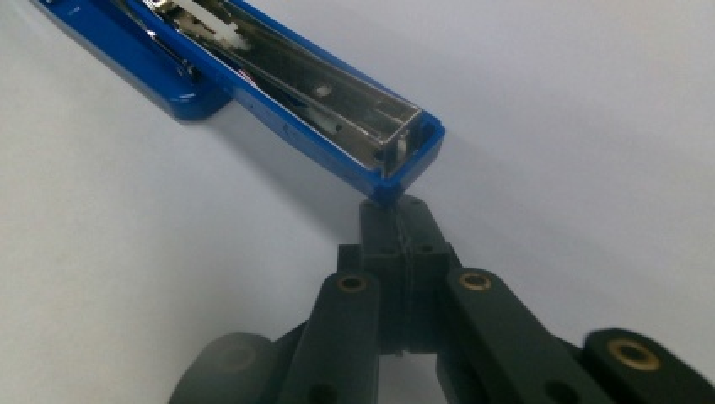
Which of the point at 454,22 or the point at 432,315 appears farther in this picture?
the point at 454,22

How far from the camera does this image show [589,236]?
118mm

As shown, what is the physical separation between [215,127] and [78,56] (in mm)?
72

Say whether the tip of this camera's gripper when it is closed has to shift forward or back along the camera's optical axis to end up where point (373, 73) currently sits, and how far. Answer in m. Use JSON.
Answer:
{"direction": "forward", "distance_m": 0.034}

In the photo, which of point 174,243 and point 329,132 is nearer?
point 329,132

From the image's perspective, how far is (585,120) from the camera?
0.137m

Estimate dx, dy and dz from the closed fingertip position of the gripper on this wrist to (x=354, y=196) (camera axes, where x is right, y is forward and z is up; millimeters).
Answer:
(-9, 12, 11)

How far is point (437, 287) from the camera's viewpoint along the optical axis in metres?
0.076

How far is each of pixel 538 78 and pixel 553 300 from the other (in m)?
0.087

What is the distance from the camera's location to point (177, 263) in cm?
11.5

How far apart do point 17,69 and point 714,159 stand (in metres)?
0.268

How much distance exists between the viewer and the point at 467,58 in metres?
0.149

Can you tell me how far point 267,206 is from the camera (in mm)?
123

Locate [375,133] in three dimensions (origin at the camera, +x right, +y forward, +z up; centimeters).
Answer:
(0.5, 8.6, 1.6)

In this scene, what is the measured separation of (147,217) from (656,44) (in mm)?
210

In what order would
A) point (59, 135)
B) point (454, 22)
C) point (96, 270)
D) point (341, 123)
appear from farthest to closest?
1. point (454, 22)
2. point (59, 135)
3. point (96, 270)
4. point (341, 123)

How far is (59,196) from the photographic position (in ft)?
0.409

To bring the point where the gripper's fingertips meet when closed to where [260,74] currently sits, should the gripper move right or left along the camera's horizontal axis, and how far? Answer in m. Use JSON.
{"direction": "left", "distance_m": 0.036}

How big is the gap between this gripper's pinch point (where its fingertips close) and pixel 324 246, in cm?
2.0

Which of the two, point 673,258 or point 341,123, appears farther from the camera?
point 673,258

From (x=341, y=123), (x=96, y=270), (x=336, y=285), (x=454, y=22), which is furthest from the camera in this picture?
(x=454, y=22)

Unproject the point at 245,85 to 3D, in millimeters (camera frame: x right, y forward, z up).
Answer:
(-31, 104, 34)

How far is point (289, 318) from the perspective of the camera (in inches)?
4.26

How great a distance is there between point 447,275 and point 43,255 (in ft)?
0.414

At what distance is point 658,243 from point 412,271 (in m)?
0.096

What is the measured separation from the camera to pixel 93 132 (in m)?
0.135

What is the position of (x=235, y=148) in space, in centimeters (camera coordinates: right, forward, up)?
(-4.4, 13.2, 2.0)
